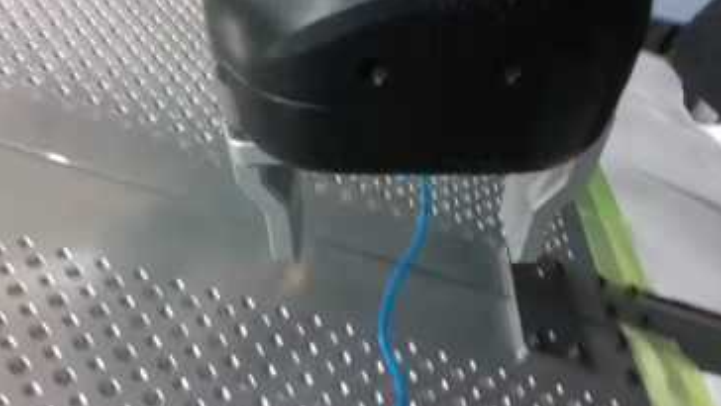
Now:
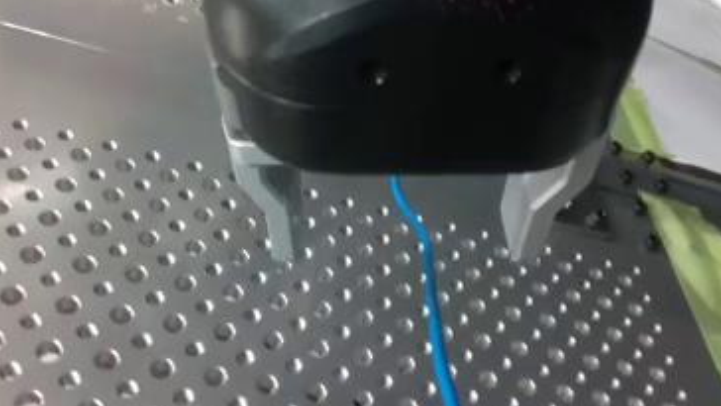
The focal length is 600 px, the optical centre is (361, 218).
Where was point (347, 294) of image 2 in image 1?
out of view
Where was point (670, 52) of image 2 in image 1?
[660, 186]
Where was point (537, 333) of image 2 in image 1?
out of view
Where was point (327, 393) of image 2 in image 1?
out of view
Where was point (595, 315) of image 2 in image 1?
out of view
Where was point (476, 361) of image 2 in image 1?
out of view
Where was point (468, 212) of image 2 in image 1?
[458, 341]
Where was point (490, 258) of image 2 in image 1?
[476, 387]
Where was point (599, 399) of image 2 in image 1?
out of view
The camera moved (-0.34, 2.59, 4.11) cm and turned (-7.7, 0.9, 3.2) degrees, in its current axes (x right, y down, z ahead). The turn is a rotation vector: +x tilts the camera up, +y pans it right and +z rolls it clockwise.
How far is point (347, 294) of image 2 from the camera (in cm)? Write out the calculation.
In image 1: out of view, so can't triangulate
Depth by eye ~ 28.1 cm
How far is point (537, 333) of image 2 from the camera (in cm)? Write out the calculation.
In image 1: out of view, so can't triangulate
Depth by eye ~ 30.3 cm
